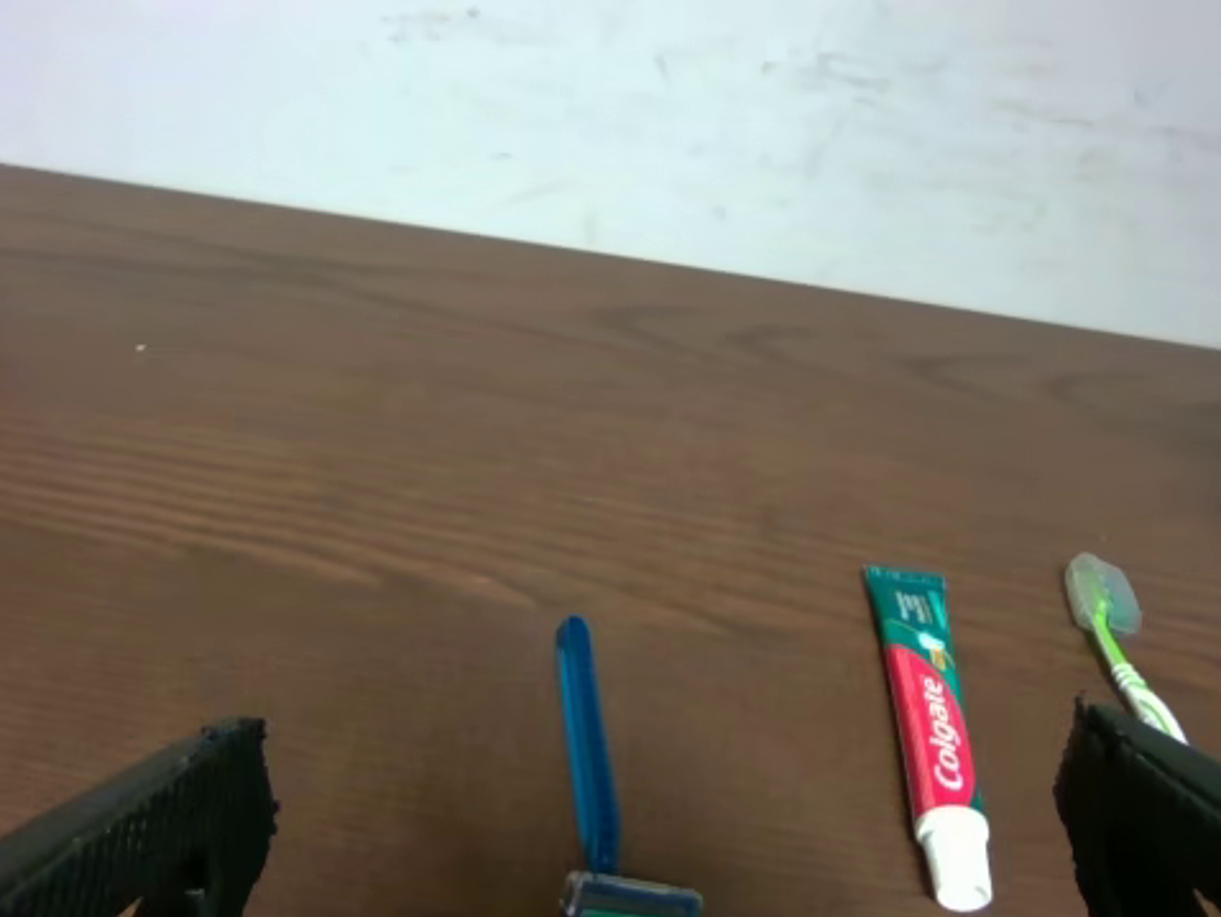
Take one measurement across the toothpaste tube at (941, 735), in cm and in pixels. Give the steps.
Actual size ≈ 2.3 cm
Endpoints: (902, 743), (967, 730)
Size in pixels = √((967 − 902)² + (743 − 730)²) = 66 px
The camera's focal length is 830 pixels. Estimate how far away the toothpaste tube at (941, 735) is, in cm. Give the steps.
Depth = focal length × actual size / size in pixels = 830 × 2.3 / 66 = 28.9 cm
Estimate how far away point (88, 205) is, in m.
0.55
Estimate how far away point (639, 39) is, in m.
0.51
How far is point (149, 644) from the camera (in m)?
0.28
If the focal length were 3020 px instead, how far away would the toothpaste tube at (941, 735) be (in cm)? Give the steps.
Depth = focal length × actual size / size in pixels = 3020 × 2.3 / 66 = 105.2 cm
